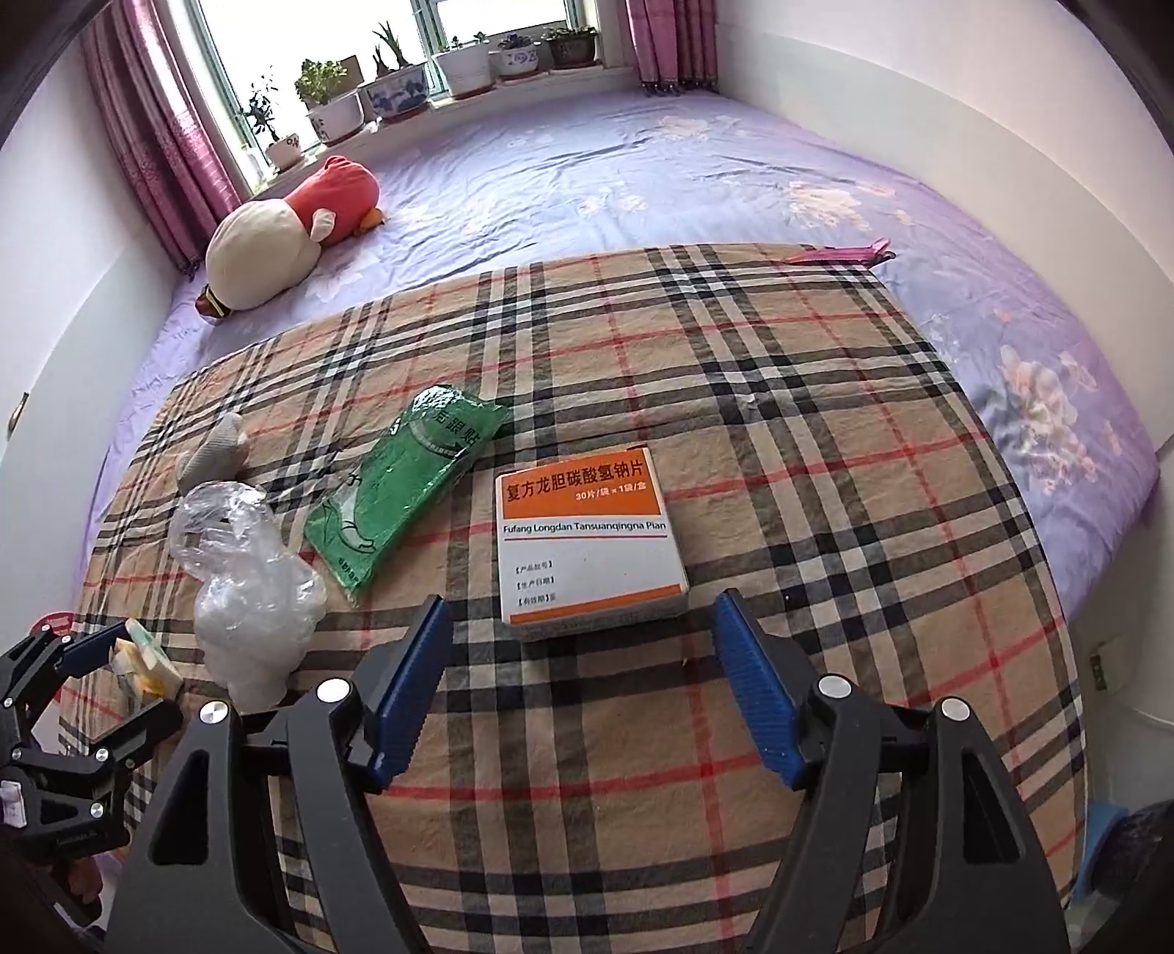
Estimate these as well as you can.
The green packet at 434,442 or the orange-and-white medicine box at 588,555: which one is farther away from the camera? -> the green packet
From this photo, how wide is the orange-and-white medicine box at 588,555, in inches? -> about 1.9 inches
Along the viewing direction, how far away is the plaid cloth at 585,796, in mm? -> about 99 millimeters
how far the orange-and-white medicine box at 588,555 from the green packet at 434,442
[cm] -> about 7.9 centimeters
